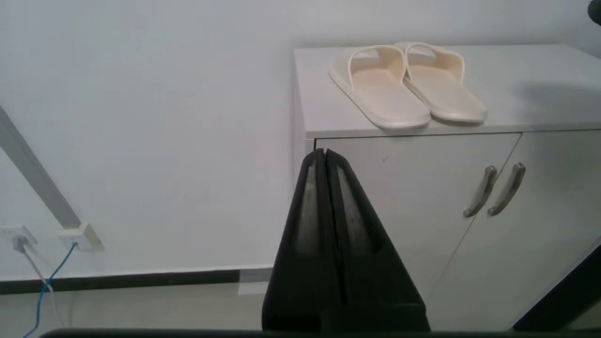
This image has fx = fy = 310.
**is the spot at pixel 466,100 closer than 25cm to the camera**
Nope.

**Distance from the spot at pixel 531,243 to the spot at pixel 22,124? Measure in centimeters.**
89.4cm.

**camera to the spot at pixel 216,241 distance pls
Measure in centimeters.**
80.2cm.

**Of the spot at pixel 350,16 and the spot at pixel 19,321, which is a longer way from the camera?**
The spot at pixel 19,321.

